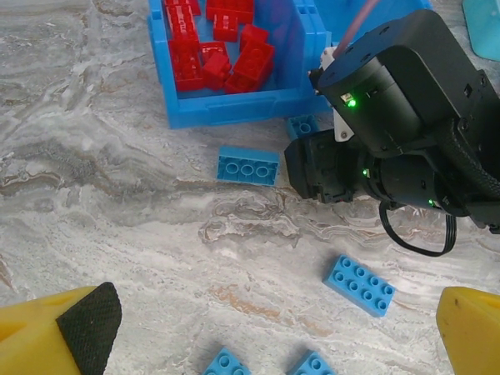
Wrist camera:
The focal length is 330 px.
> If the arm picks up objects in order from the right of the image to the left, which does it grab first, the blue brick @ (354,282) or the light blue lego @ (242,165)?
the blue brick
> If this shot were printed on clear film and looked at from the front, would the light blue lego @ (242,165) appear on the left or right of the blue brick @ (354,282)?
left
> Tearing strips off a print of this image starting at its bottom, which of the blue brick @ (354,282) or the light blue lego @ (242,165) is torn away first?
the blue brick
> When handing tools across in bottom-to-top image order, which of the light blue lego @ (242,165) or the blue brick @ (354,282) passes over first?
the blue brick
